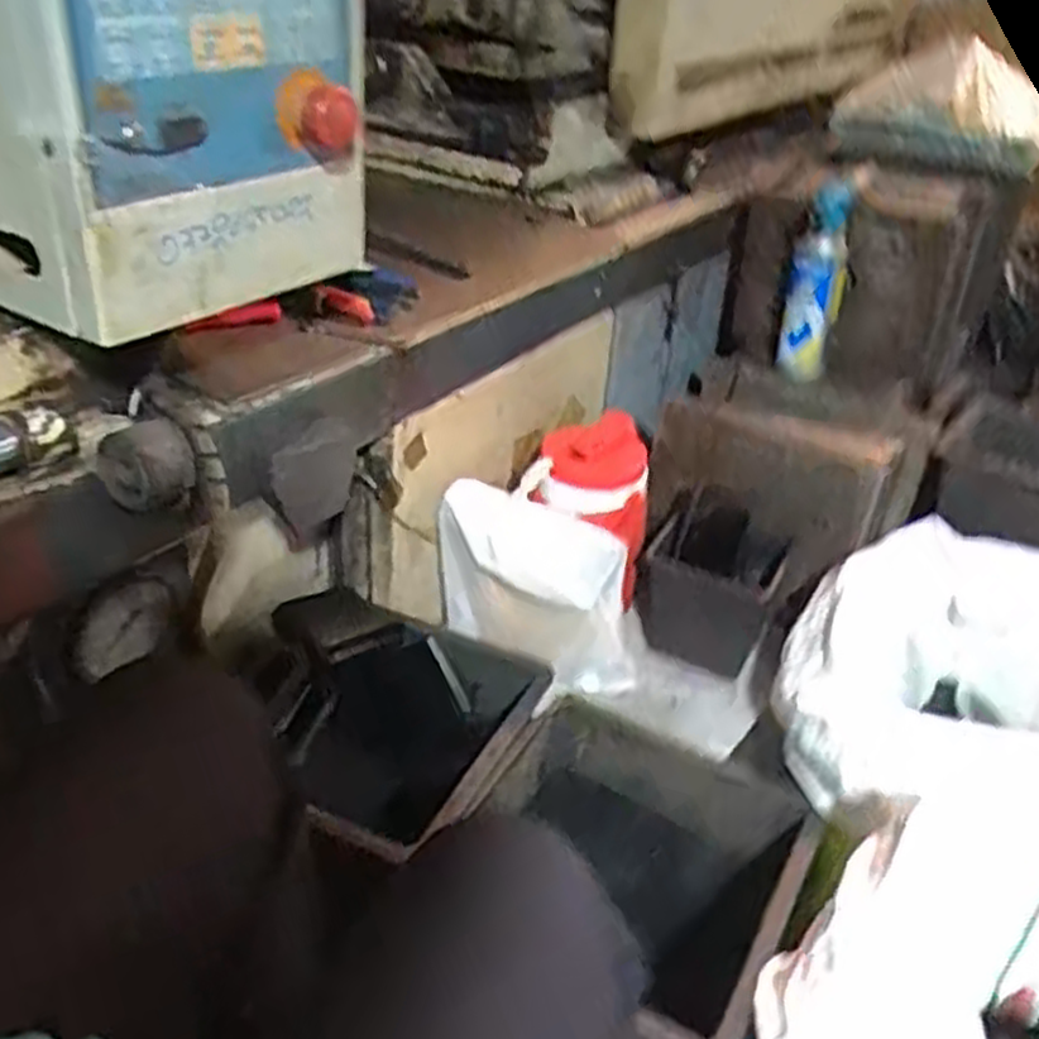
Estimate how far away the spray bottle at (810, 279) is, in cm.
122.4
